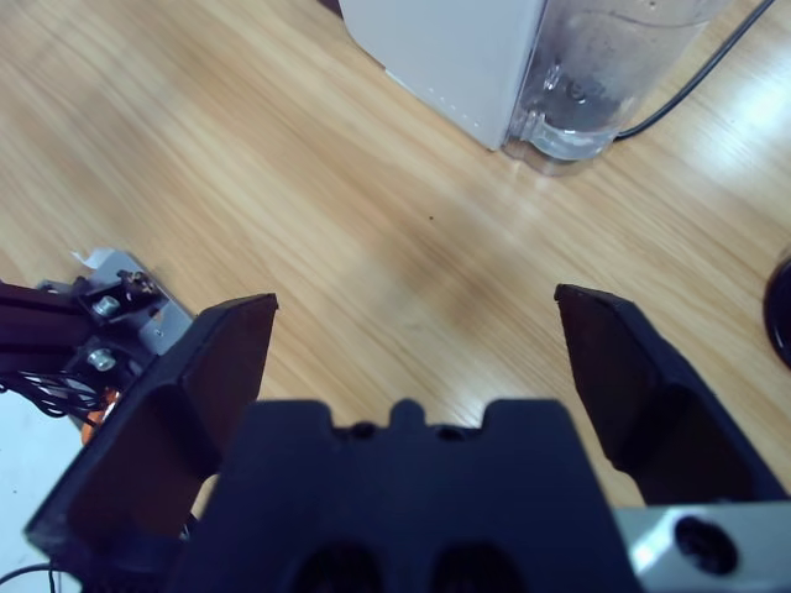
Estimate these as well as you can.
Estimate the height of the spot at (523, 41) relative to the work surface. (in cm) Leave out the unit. 11.0
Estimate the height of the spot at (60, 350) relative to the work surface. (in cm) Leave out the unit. 6.0
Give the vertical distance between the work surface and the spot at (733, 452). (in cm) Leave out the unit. 22.5
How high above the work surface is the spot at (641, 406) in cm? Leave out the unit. 20.9
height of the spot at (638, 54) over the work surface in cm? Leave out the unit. 12.3
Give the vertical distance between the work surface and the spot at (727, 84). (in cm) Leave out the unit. 0.0
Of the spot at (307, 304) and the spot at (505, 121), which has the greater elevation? spot at (505, 121)
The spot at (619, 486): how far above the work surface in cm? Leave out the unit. 1.7
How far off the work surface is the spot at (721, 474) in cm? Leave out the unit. 22.3
